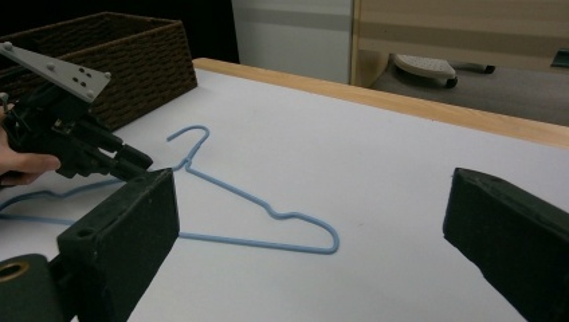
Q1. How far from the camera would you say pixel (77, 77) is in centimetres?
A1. approximately 28.4 cm

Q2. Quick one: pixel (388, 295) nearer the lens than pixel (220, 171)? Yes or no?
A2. yes

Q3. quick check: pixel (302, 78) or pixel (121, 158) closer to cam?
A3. pixel (121, 158)

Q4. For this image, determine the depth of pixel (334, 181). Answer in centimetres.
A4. approximately 32.8 cm

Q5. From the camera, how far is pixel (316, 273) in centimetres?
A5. approximately 24.3 cm

